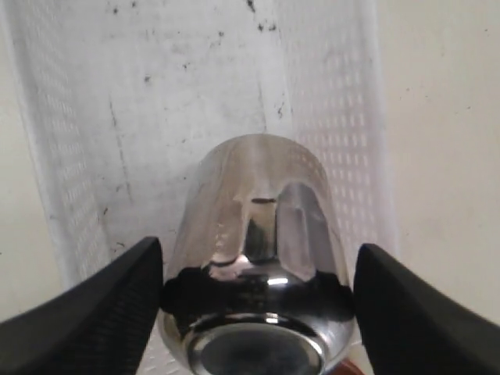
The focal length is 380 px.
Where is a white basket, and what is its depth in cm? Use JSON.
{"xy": [87, 126], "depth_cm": 22.4}
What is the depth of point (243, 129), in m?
0.25
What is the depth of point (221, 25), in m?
0.24
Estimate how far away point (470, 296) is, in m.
0.33
